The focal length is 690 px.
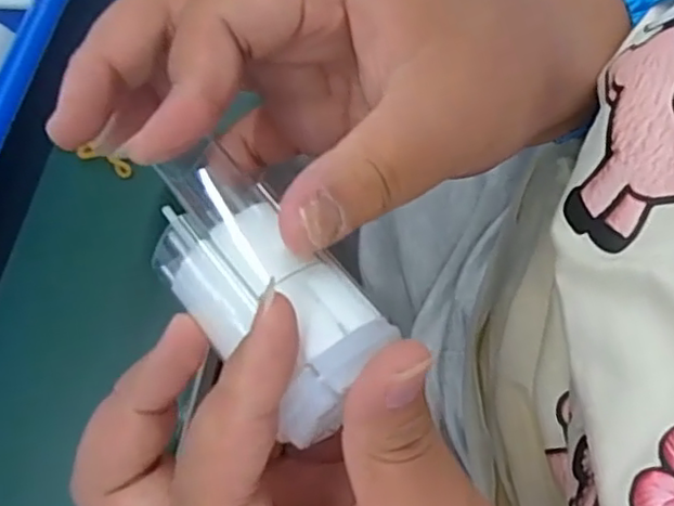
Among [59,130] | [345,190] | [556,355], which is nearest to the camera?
[345,190]

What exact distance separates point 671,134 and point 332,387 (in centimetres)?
11.2

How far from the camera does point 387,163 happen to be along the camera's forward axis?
0.592 feet

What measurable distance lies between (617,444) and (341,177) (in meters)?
0.098

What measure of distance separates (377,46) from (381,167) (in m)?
0.040

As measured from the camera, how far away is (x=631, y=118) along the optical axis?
0.188 meters

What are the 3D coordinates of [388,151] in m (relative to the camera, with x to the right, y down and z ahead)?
(0.014, -0.027, 0.181)

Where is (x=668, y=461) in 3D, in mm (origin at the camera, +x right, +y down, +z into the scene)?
(80, 50, 167)

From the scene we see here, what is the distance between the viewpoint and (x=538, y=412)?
0.274 meters

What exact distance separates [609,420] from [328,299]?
8.1cm

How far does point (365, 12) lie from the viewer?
0.192 metres

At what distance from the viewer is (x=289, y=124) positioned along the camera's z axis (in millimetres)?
248

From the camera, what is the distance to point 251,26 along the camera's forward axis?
0.187 metres

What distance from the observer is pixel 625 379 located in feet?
0.602

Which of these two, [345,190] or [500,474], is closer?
[345,190]

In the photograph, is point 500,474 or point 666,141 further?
point 500,474

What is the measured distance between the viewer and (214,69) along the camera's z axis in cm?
18.5

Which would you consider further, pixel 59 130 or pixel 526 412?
pixel 526 412

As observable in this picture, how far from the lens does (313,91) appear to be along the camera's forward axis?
0.769 ft

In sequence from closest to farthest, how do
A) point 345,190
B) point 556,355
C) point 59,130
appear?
point 345,190 → point 59,130 → point 556,355

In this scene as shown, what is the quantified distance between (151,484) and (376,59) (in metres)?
0.130

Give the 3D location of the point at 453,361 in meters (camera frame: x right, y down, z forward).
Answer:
(0.062, 0.057, 0.364)
